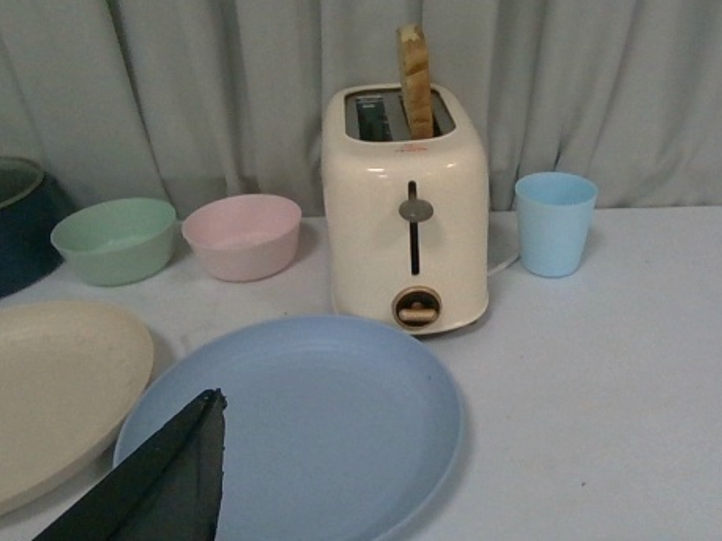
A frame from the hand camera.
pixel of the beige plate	(0, 401)
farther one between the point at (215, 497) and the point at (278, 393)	the point at (278, 393)
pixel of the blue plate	(301, 440)
